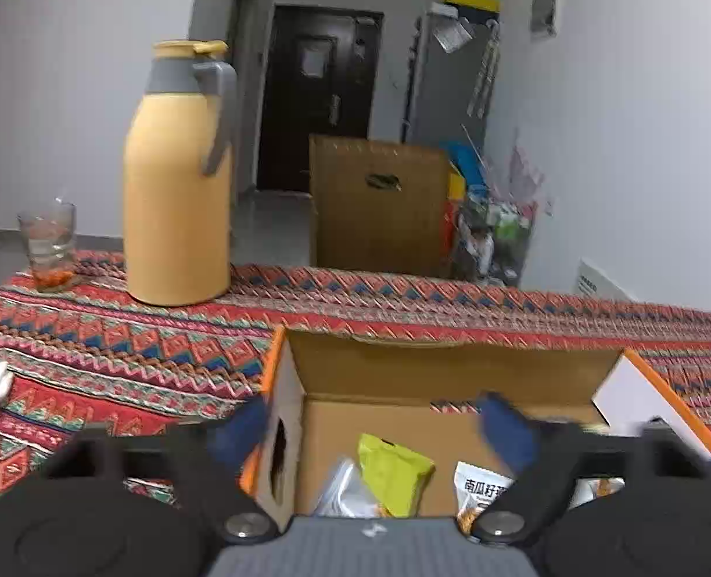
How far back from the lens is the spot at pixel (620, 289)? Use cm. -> 126 centimetres.
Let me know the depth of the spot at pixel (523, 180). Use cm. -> 215 centimetres.
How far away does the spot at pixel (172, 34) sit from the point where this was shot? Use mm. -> 2147 millimetres.
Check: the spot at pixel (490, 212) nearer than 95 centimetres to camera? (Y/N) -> N.
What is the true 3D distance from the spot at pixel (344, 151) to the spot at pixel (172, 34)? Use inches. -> 76 inches.
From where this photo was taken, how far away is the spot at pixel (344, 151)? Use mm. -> 1101 millimetres.
